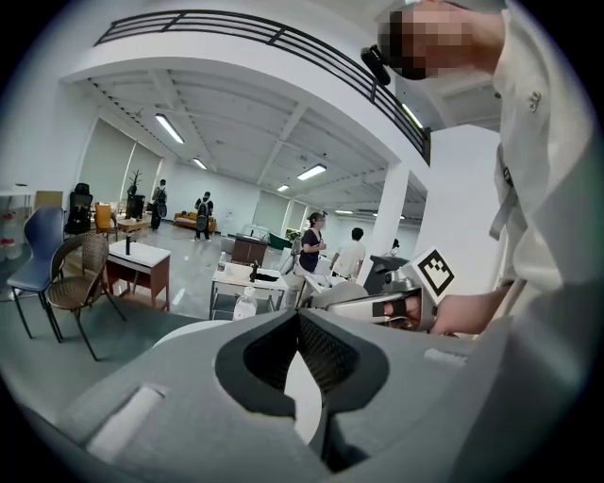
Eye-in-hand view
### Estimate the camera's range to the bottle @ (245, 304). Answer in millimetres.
It's 381 millimetres away.

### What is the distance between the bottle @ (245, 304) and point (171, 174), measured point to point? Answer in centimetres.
Around 610.4 centimetres.

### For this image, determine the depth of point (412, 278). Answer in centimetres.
It's about 15.8 centimetres away.

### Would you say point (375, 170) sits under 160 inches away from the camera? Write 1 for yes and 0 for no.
1

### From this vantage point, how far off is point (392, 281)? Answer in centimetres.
It's roughly 19.8 centimetres from the lens.

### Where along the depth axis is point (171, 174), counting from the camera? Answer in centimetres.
It's 381.8 centimetres away.

